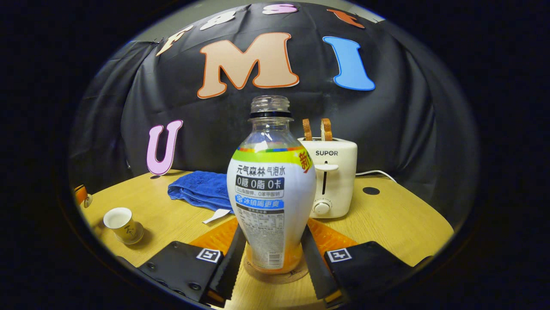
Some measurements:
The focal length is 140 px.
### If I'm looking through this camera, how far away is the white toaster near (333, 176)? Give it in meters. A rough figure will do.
0.21 m.

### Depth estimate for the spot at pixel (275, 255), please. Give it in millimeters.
90 mm.

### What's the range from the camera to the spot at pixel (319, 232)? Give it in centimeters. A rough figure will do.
10 cm.

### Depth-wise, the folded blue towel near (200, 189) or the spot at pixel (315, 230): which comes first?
The spot at pixel (315, 230).

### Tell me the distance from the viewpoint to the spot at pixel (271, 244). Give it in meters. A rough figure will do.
0.08 m.

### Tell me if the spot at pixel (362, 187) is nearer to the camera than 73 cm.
Yep.

